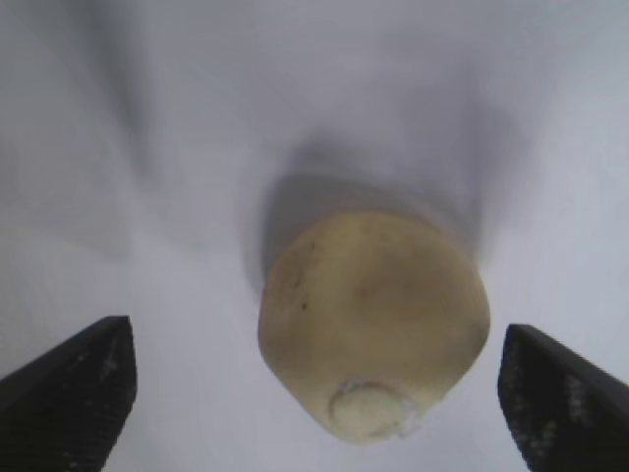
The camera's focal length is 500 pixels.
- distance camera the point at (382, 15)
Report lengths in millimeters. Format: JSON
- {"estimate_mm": 124}
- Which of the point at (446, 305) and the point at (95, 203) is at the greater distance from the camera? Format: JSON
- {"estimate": "point at (95, 203)"}
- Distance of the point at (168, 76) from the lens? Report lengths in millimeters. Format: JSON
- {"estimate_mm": 137}
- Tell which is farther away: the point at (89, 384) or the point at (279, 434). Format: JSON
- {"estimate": "point at (279, 434)"}
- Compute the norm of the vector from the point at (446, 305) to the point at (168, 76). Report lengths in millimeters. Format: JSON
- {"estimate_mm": 95}
